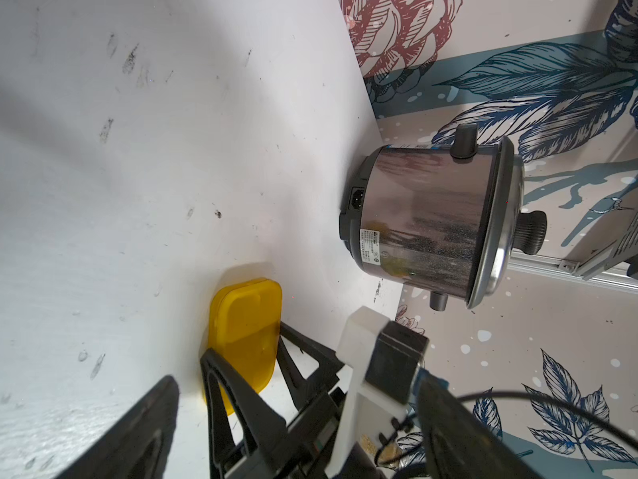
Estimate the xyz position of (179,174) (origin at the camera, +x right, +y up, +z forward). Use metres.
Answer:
(-0.088, 0.038, 0.161)

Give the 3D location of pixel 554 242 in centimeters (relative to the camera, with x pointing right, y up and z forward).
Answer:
(58.6, -0.6, 73.0)

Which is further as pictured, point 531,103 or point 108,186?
point 531,103

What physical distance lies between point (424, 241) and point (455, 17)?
24.5 cm

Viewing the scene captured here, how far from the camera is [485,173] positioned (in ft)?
0.98

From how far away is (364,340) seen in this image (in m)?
0.15

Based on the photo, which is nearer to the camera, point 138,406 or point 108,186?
point 138,406

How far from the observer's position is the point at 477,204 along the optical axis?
292mm

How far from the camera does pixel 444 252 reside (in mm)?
313

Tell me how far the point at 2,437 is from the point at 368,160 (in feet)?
1.26

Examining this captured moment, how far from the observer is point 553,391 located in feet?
2.32

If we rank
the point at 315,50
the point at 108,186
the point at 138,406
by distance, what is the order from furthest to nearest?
the point at 315,50, the point at 108,186, the point at 138,406

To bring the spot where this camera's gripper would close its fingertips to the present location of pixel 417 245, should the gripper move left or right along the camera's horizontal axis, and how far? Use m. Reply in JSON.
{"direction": "right", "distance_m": 0.122}

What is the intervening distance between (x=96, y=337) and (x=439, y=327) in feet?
2.93

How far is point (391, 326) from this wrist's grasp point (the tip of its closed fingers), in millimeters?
82

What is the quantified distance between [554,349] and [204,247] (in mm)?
905

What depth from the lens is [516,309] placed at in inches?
31.57

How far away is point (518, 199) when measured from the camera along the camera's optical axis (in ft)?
0.96

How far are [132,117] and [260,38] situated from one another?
12.1cm

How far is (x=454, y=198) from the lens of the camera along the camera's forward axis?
0.30 m

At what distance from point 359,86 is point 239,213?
0.856ft

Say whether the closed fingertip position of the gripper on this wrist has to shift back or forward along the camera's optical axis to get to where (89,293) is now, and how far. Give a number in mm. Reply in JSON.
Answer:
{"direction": "forward", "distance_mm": 33}

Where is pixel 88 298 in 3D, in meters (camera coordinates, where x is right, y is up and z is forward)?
(-0.119, -0.028, 0.128)

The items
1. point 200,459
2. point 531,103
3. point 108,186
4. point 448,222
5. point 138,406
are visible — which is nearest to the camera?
point 138,406

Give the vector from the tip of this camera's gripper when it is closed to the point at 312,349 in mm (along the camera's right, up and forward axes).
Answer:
(1, -43, 148)

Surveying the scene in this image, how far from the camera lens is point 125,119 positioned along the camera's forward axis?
13.0cm

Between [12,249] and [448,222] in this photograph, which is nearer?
[12,249]
